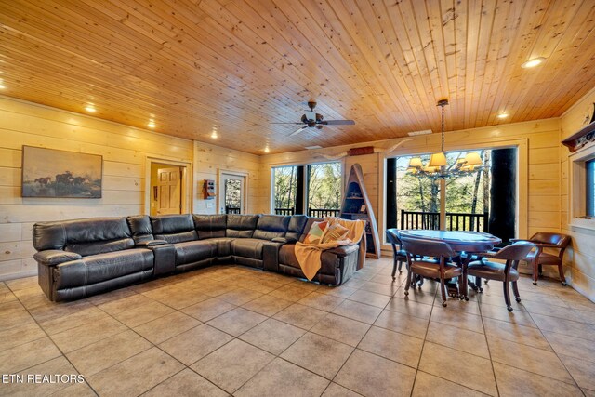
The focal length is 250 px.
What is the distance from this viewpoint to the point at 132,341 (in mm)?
2174

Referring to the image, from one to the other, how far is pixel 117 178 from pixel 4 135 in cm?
154

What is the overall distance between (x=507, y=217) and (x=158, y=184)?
8.05 m

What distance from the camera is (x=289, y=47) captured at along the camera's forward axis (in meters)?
2.46

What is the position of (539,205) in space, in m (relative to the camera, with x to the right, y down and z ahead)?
(4.14, 0.11, 4.29)

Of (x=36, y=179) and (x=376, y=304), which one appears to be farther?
(x=36, y=179)

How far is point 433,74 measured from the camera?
2904 millimetres

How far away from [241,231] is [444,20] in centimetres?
460

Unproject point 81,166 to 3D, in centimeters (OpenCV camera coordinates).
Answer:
(-378, -55, 439)

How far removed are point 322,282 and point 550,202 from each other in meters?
4.07

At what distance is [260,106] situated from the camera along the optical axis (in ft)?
13.0

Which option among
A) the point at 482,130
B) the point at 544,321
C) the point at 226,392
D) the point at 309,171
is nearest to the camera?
the point at 226,392

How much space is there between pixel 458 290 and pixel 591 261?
5.65ft

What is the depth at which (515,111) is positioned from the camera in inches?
156

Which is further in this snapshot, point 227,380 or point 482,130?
point 482,130

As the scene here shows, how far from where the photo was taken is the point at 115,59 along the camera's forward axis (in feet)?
8.84

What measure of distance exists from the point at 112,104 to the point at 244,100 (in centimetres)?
212

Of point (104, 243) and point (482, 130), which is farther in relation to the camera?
point (482, 130)

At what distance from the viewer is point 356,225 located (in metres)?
4.33

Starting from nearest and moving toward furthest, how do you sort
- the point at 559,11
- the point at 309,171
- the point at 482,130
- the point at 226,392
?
the point at 226,392
the point at 559,11
the point at 482,130
the point at 309,171

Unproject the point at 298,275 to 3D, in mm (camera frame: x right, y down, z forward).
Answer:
(22, 1215, 3953)

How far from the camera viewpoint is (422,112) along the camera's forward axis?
4121 mm

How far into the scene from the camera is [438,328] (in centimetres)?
246
